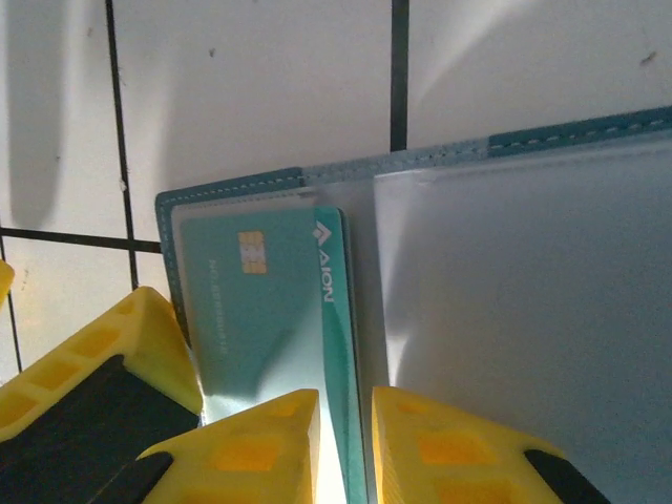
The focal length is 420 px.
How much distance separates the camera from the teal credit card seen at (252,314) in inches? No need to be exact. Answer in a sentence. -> It's roughly 4 inches from the lens.
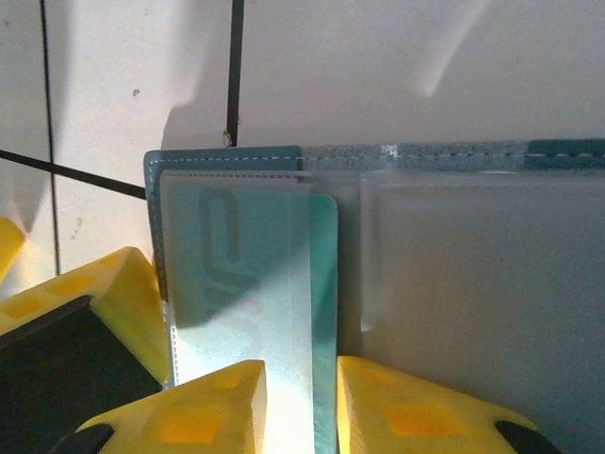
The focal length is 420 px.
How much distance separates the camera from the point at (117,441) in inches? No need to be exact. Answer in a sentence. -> It's roughly 2 inches from the lens.
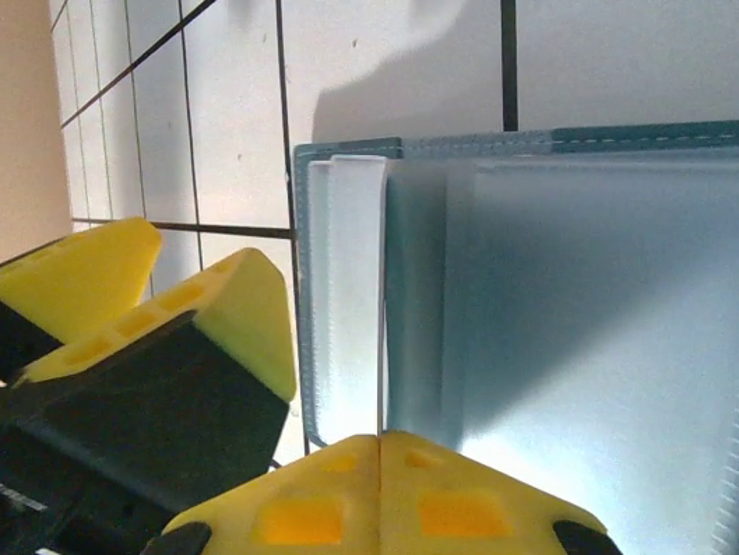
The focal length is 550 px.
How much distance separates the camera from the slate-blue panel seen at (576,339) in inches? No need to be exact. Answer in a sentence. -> It's roughly 4 inches from the lens.
